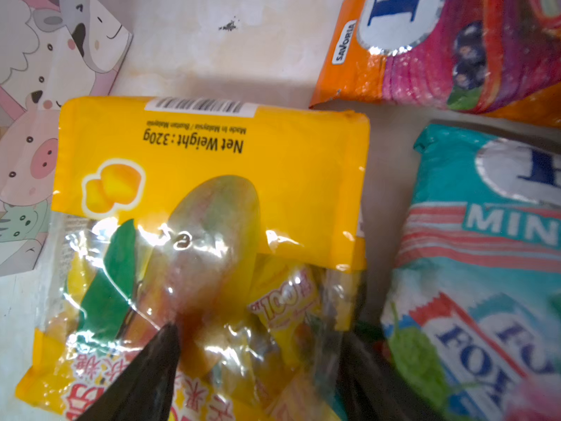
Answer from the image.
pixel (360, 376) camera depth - 3 in
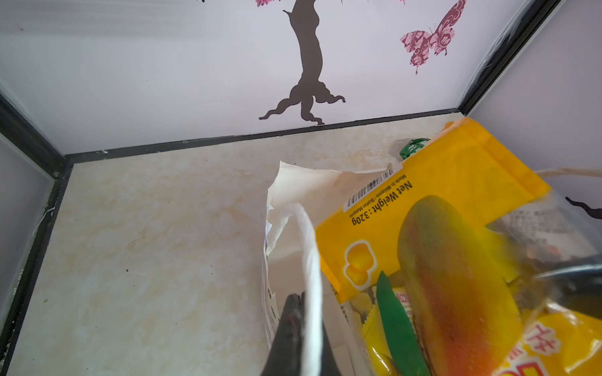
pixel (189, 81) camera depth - 18 in
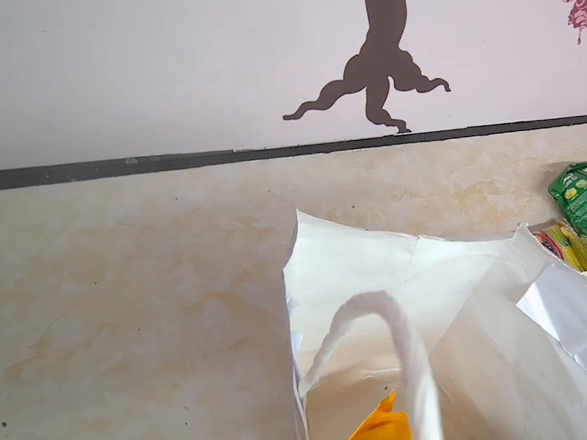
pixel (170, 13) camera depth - 19 in
